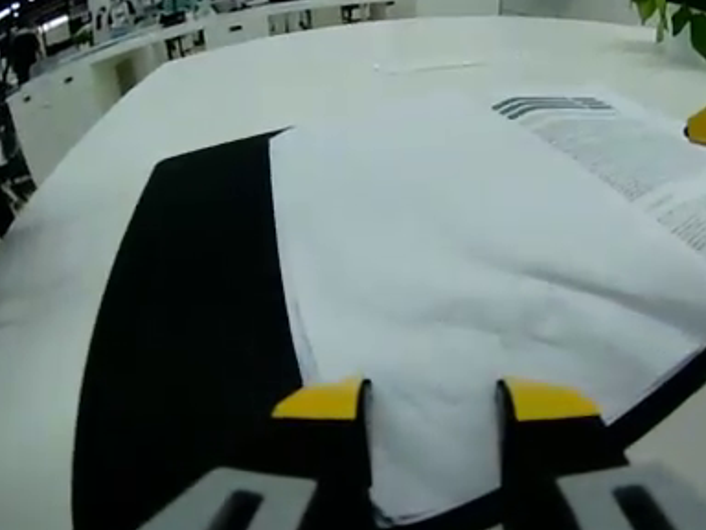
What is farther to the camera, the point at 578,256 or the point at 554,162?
the point at 554,162

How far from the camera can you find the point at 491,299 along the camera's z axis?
5.85 inches

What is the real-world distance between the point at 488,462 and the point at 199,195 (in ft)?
0.78

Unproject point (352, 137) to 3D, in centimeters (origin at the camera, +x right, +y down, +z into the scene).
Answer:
(-0.3, -9.7, 28.7)

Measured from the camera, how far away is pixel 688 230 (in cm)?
14.6

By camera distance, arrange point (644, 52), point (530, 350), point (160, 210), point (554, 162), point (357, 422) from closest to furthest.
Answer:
point (357, 422) → point (530, 350) → point (554, 162) → point (160, 210) → point (644, 52)

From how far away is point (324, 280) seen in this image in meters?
0.17

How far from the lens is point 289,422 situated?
8.6 centimetres

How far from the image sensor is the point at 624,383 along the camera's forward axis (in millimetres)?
106

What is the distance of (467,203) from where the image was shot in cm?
20.0

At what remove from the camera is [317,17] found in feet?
13.30

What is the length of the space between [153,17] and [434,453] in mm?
5961

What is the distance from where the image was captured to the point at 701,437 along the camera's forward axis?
8.5cm

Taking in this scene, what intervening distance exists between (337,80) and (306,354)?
1.273 feet

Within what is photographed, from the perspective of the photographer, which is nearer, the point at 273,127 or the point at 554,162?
the point at 554,162

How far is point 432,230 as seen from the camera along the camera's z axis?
0.616ft

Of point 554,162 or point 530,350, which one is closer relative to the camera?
point 530,350

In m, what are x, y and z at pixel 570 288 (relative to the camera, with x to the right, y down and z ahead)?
(0.089, 0.012, 0.142)

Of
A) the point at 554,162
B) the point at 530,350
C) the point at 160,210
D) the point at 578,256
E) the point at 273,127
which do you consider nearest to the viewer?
the point at 530,350

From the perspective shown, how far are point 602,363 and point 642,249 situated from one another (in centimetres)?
7.2

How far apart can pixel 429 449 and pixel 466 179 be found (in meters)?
0.16

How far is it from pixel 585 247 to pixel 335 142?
19.7 cm

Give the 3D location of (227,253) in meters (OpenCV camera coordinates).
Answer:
(-0.069, -0.005, 0.203)
